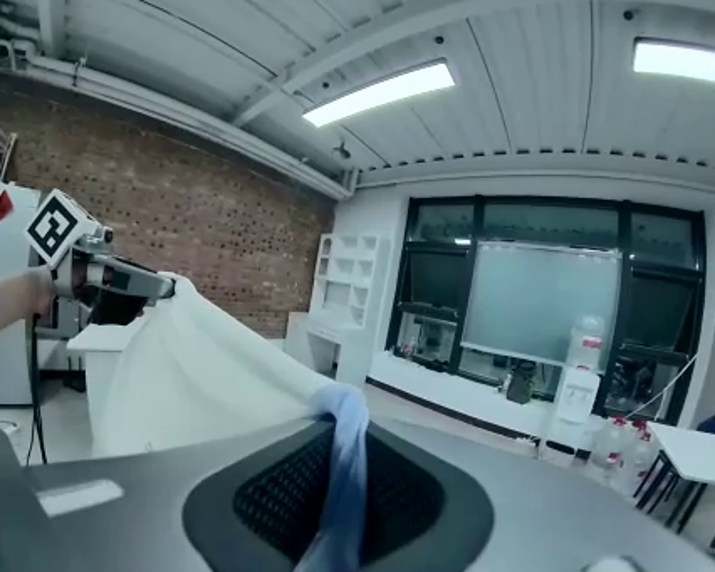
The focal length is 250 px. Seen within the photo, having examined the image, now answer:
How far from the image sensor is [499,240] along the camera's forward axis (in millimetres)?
2739

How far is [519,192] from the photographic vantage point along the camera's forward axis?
8.302ft

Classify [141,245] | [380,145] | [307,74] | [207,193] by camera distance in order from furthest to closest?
1. [380,145]
2. [207,193]
3. [141,245]
4. [307,74]

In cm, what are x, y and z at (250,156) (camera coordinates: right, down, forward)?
(-121.3, -148.6, 258.3)

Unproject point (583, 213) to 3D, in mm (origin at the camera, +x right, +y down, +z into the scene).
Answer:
(2494, -804, 2206)

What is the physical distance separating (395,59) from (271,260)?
8.151ft

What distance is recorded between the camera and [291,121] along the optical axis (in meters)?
2.407

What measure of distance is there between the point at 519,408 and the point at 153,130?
173.60 inches

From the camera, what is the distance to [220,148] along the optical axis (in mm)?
2339

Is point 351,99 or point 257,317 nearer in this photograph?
point 351,99

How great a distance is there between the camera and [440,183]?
288.1 centimetres

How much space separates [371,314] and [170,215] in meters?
2.440

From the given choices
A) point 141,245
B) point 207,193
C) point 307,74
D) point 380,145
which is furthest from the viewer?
point 380,145

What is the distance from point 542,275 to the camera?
7.905 ft

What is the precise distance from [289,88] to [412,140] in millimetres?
1403

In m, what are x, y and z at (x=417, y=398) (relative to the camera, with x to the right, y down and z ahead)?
(0.693, 1.301, 2.737)

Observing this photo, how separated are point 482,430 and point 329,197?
3.625 metres

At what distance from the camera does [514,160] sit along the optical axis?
2289mm

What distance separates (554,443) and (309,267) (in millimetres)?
3480

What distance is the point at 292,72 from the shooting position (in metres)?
1.579

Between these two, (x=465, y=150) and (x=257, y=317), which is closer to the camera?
(x=465, y=150)

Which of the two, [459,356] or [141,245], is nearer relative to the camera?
[141,245]

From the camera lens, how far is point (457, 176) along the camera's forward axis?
266.7 centimetres
